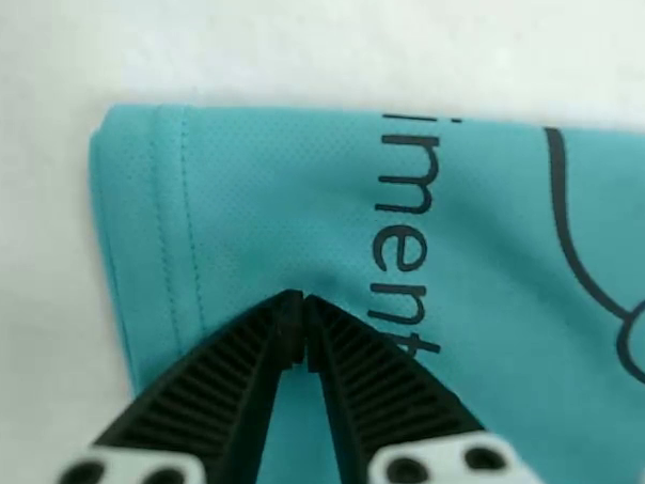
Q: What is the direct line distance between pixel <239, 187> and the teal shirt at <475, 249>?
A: roughly 60 mm
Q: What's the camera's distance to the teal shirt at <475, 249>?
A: Estimated at 122 mm.
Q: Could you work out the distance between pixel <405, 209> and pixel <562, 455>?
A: Just about 82 mm.
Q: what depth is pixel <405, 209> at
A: 119 mm from the camera.
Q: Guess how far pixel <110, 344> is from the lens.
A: Somewhere near 132 mm.
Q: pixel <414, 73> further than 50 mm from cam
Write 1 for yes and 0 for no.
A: 1
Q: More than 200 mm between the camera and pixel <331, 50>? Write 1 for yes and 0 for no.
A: 0
